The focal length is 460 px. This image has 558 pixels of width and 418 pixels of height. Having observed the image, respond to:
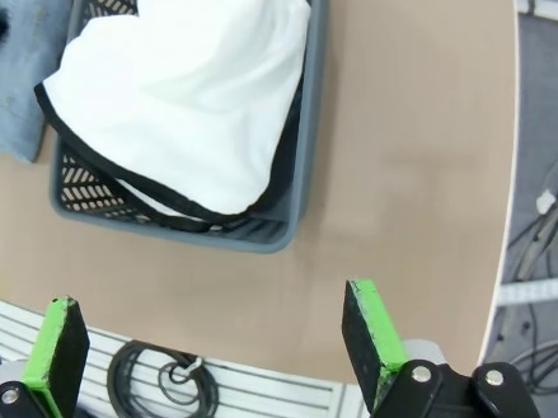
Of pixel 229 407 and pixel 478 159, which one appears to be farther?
pixel 229 407

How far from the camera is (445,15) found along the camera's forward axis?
16.62 inches

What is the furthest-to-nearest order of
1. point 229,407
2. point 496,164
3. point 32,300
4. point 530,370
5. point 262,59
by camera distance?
point 530,370, point 229,407, point 32,300, point 496,164, point 262,59

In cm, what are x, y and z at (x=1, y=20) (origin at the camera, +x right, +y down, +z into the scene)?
(-33.2, -22.6, 45.4)

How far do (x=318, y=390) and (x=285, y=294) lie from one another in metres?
0.23

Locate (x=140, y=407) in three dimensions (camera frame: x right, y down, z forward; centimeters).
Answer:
(-21.3, 31.9, 66.7)

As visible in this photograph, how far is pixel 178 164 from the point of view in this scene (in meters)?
0.34

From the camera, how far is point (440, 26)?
424 mm

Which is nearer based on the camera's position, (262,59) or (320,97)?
(262,59)

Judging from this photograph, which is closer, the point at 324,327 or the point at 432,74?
the point at 432,74

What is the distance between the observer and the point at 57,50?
1.572 feet

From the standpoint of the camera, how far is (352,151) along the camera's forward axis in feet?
1.47

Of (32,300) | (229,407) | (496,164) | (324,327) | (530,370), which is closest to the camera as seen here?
(496,164)

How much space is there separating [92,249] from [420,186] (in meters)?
0.37

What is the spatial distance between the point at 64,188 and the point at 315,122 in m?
0.24

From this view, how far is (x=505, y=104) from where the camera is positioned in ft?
1.37

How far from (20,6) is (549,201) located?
1375 mm

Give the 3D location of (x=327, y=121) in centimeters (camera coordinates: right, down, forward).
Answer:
(4.9, -8.6, 45.2)

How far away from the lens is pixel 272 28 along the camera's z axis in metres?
0.36

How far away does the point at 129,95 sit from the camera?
0.32 m

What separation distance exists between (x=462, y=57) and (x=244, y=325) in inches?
13.99

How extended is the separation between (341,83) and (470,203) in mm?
176

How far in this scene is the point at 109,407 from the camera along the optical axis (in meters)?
0.68
